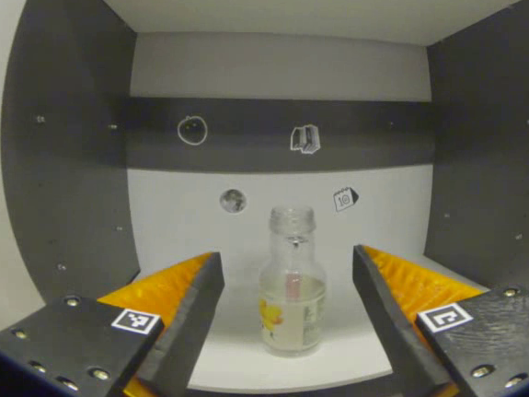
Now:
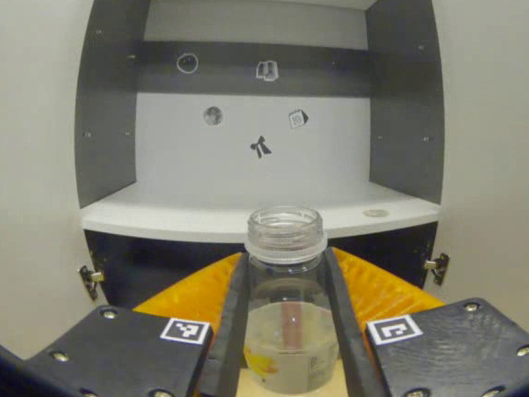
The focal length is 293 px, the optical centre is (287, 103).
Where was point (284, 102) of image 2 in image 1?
[327, 179]
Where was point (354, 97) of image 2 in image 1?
[415, 165]
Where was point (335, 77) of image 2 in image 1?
[393, 141]
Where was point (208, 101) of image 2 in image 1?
[225, 182]
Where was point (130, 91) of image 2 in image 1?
[117, 169]
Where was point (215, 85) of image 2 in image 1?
[234, 160]
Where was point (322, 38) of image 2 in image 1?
[377, 86]
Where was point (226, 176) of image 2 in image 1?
[253, 272]
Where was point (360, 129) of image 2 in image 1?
[420, 206]
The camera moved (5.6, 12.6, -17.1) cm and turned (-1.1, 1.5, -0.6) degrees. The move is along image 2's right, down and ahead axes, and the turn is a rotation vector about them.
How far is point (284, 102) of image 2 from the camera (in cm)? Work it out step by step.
Same point in image 1: (327, 179)
Lens distortion: too large to triangulate
Depth by eye ≈ 60.2 cm
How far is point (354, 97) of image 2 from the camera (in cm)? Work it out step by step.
Same point in image 1: (415, 165)
Lens distortion: too large to triangulate
Depth by eye ≈ 63.8 cm
